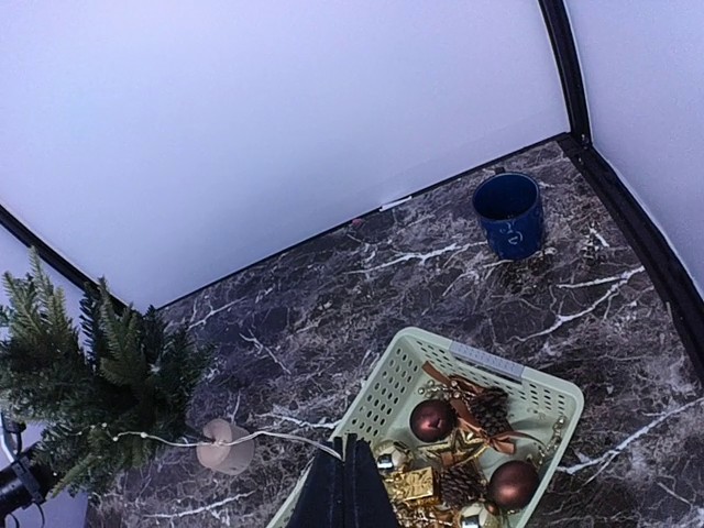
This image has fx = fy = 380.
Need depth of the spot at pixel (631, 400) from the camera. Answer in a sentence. The spot at pixel (631, 400) has a depth from the camera of 28.6 centimeters.
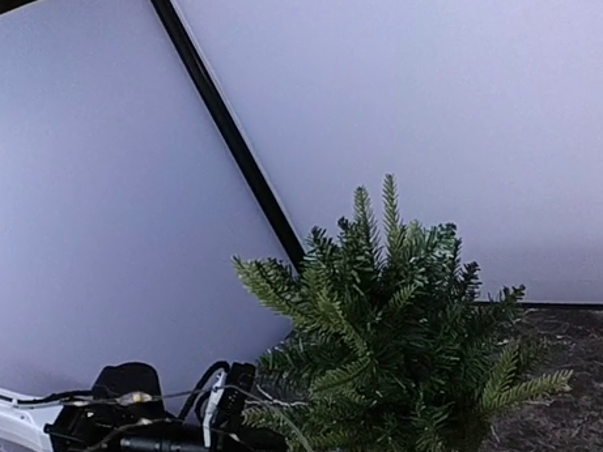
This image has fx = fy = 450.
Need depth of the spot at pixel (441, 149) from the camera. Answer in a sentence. The spot at pixel (441, 149) has a depth from the camera of 70.7 centimeters.
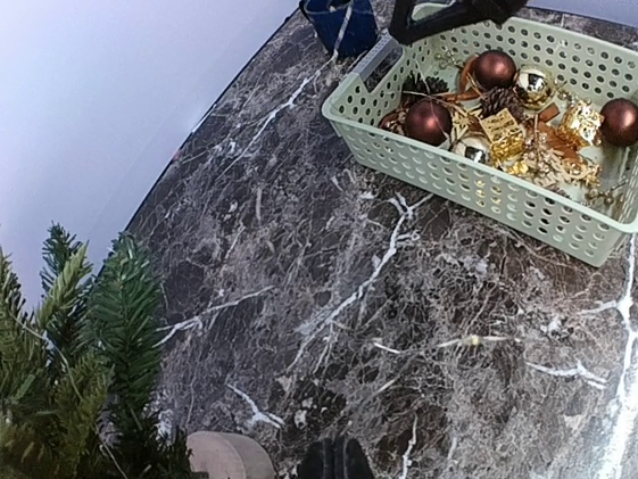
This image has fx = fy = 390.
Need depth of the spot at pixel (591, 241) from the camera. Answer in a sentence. The spot at pixel (591, 241) has a depth from the camera of 24.6 centimeters.
